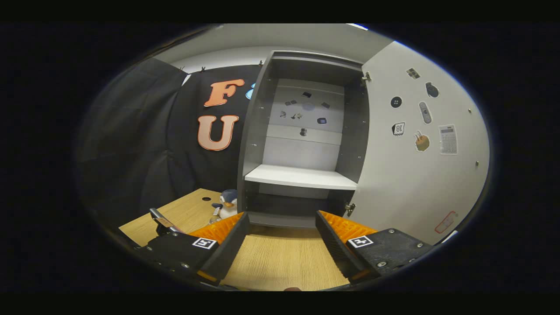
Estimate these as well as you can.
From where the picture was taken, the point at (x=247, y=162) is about 430 mm away.
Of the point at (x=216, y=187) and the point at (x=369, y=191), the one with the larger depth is the point at (x=216, y=187).
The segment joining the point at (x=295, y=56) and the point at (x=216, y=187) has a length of 980 mm.
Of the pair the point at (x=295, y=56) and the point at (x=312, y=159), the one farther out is the point at (x=312, y=159).
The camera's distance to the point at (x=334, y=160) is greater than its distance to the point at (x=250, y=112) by 326 mm.
